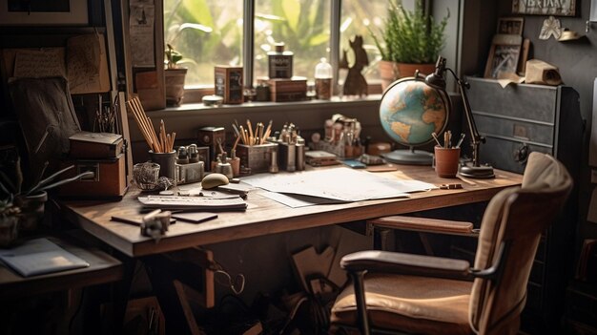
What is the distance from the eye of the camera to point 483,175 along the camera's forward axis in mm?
3688

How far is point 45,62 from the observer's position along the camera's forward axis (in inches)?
126

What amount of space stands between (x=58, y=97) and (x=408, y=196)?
141 centimetres

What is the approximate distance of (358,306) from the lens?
2695mm

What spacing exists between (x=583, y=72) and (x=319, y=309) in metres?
1.63

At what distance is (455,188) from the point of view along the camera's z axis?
11.4 feet

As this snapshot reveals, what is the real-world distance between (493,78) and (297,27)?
103 centimetres

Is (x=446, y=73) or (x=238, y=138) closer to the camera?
(x=238, y=138)

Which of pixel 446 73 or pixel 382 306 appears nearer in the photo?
pixel 382 306

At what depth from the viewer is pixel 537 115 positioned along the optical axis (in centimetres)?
385

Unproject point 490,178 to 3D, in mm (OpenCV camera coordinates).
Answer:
(852, 51, 3703)

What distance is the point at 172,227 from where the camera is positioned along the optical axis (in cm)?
280

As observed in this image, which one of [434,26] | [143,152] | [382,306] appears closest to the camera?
[382,306]

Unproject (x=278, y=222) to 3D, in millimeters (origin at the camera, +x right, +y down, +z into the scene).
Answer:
(-69, 195, 2947)

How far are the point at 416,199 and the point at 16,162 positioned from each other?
59.2 inches

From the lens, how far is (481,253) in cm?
260

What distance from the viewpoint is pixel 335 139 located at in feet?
13.1

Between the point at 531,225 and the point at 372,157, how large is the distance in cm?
144

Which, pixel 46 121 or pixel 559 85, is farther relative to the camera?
pixel 559 85

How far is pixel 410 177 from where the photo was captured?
3.65 m

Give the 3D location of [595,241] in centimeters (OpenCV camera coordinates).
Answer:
(134, 34, 377)

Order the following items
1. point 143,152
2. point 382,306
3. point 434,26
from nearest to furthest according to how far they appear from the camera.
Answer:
1. point 382,306
2. point 143,152
3. point 434,26

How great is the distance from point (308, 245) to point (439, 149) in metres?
0.81
